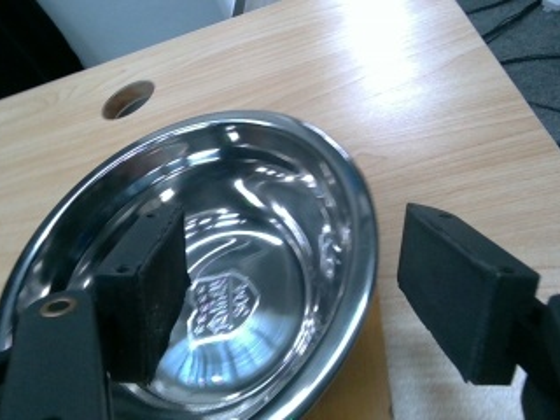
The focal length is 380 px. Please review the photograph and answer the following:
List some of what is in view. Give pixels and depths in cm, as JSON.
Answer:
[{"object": "bowl", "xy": [258, 217], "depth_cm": 17.2}, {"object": "mat", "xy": [366, 378], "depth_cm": 12.9}]

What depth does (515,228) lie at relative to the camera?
0.149m

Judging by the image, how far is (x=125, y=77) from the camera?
13.27 inches

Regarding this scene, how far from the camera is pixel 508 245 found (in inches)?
5.72

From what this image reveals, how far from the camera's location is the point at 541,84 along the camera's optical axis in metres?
1.072

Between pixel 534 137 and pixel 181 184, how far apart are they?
0.160 meters

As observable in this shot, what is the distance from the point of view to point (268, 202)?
0.168 metres

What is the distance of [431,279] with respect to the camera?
0.290 ft

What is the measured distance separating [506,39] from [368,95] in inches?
50.63

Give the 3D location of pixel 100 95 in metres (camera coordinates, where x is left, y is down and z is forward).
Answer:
(0.161, -0.103, 0.332)

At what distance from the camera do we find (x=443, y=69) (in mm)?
216

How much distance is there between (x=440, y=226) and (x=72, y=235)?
15.1 centimetres

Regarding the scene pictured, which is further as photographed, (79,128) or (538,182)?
(79,128)

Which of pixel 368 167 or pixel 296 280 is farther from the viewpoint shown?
pixel 368 167

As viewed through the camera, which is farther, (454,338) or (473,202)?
(473,202)

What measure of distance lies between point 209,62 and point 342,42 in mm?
108

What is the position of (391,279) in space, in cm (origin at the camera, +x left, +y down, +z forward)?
(-4.3, 2.7, 15.0)

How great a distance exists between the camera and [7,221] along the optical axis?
255 mm
